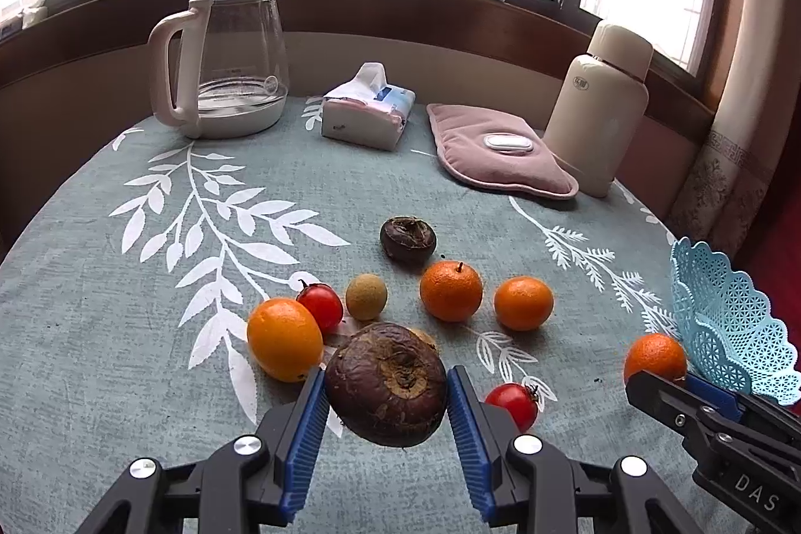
The large orange at (284,337) is the destination. Which way should the red tomato at (514,398) be pushed: left or right? left
Moving the red tomato at (514,398) toward the dark brown oval fruit at (386,382): is that a move to the left or to the right in this view? left
When the red tomato at (514,398) is moved over to the dark brown oval fruit at (386,382), does it end up farther from the camera or closer to it? closer
